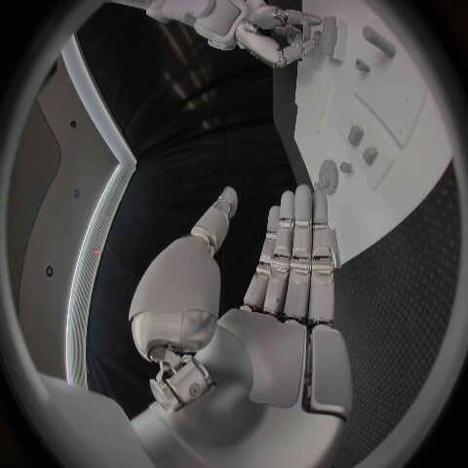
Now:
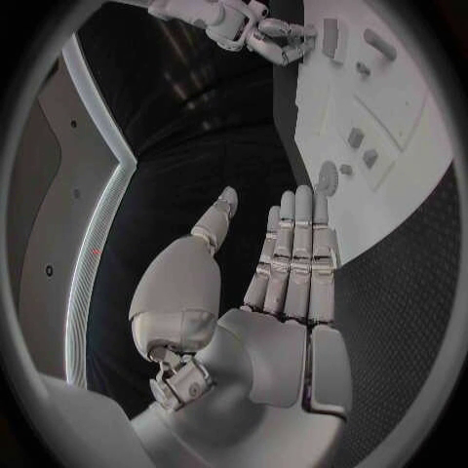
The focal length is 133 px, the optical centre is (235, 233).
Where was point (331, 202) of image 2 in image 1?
[331, 201]
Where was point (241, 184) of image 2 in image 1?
[241, 184]
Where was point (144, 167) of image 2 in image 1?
[144, 167]
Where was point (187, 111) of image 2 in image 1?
[187, 111]
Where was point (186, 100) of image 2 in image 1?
[186, 100]
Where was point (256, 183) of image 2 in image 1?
[256, 183]
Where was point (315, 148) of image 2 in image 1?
[315, 147]
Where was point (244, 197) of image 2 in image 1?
[244, 197]
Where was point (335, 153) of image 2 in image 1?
[335, 151]
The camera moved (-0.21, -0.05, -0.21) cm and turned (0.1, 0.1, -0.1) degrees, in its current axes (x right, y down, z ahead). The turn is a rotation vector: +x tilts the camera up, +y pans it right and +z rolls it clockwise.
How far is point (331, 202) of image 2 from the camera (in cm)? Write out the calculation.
Match in image 1: (331, 201)
Lens distortion: too large to triangulate
Depth ≈ 25.9 cm
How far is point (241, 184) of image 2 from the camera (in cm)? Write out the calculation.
Match in image 1: (241, 184)
Lens distortion: too large to triangulate
Depth ≈ 105.7 cm
